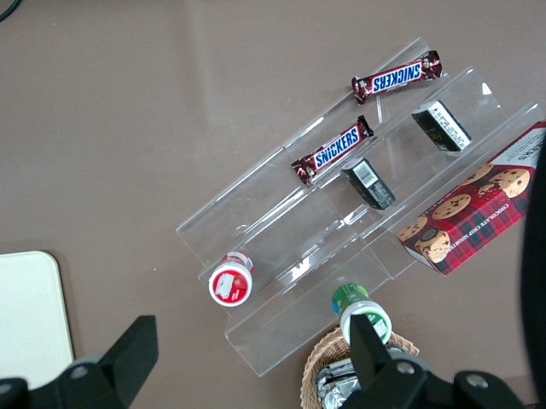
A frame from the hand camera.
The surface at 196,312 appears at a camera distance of 60.8 cm.
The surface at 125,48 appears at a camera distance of 56.2 cm.
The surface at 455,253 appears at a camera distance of 36.3 cm.
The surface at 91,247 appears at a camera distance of 59.2 cm.
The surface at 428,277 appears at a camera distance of 60.7 cm.
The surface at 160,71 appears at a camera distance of 56.7 cm.
